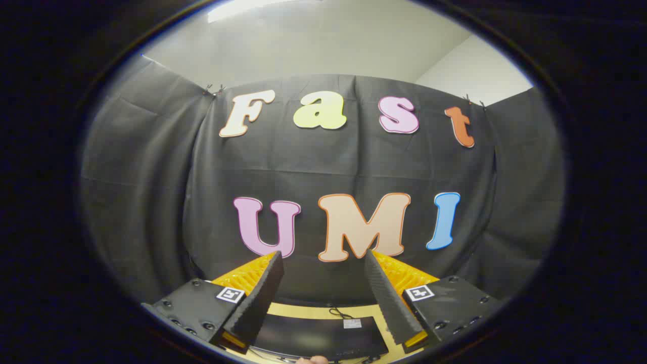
In this image, the depth of the booth wall located at (323,167) is roughly 61.3 cm.
The depth of point (293,149) is 62.5 cm.
The z-distance from the camera to point (332,95) is 64.6 cm.
The distance between the lens and point (356,293) is 59.2 cm.
Measured in 3D, the distance from point (356,293) to the booth wall located at (323,167) is 64.4 cm.
